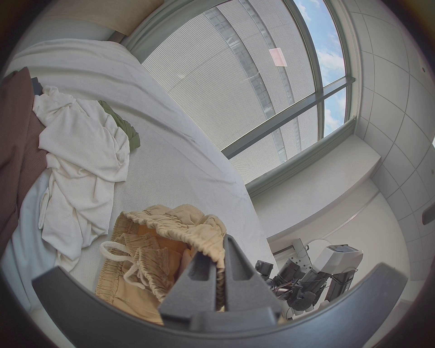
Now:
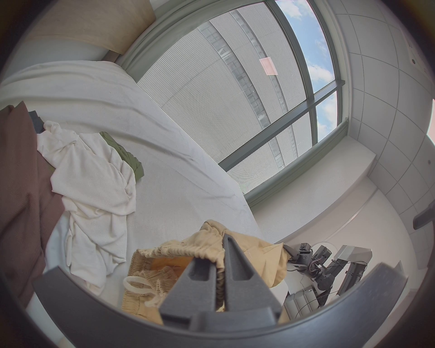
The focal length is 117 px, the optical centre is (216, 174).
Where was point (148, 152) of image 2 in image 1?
[147, 126]
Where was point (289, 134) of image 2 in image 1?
[295, 128]
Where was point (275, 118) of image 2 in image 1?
[281, 110]
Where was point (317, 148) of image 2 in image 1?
[322, 143]
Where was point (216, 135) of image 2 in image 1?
[220, 122]
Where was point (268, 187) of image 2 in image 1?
[269, 179]
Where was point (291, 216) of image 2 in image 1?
[290, 210]
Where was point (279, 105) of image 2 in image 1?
[286, 98]
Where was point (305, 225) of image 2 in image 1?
[303, 221]
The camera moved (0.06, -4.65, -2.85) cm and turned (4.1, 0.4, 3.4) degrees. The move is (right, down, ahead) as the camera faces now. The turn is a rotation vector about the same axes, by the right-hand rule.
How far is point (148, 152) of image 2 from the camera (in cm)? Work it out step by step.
Same point in image 1: (147, 126)
Lens distortion: too large to triangulate
Depth ≈ 40.7 cm
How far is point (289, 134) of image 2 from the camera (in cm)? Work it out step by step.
Same point in image 1: (295, 128)
Lens distortion: too large to triangulate
Depth ≈ 148.2 cm
